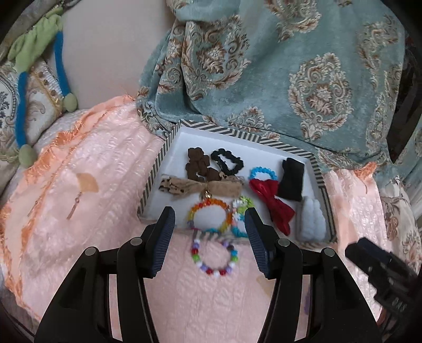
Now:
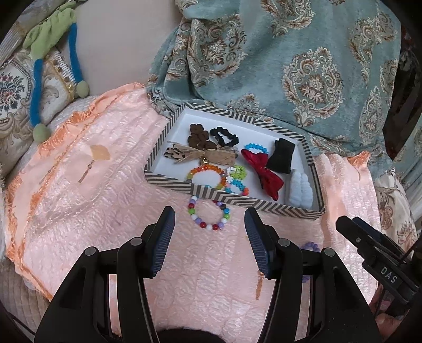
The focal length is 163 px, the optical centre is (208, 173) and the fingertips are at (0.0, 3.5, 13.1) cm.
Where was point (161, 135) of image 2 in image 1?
[155, 165]
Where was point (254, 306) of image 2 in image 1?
out of view
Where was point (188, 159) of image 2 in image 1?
[187, 194]
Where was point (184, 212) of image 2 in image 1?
[187, 258]
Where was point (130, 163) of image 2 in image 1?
[121, 201]
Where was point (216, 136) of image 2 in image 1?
[219, 162]
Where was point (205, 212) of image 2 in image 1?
[211, 256]
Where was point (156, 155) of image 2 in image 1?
[150, 191]
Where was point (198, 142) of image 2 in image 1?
[198, 170]
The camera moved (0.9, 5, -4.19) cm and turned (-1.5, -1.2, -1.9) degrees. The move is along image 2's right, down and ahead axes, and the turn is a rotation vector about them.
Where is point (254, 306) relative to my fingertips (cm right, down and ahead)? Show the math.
Same point in image 1: out of view, so can't triangulate
Estimated depth ≈ 16.5 cm
Right of the camera ≈ 6.4 cm
Down from the camera ≈ 18.9 cm
Offset = (right, down, depth) − fingertips = (6.4, 18.9, 16.5) − (0.0, 3.5, 13.1) = (6.4, 15.4, 3.4) cm
Is that point where the fingertips would close? no
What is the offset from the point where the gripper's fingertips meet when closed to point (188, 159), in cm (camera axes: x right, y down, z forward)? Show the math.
Same point in image 1: (187, 194)
Lens distortion: small
Corrected for the turn = (187, 194) rotated by (1.5, 1.2, 1.9) degrees = (190, 189)
Disparity in y = 189 − 159 = 30 px
Pixels from centre = 189 − 173 = 16 px
Depth = (focal length × move down − pixels from centre × move ahead) / disparity = (163 × 5 − 16 × (-4.19)) / 30 = (815 − (-67.04)) / 30 = 882.04 / 30 = 29.4 cm
Right of the camera = (x − centre x) × depth / focal length = (188 − 208) × 29.4 / 163 = -3.6 cm
Down from the camera = (y − centre y) × depth / focal length = (159 − 173) × 29.4 / 163 = -2.5 cm
Offset = (right, down, depth) − fingertips = (-3.6, -2.5, 29.4) − (0.0, 3.5, 13.1) = (-3.6, -6.0, 16.3) cm
Is that point where the fingertips would close? no
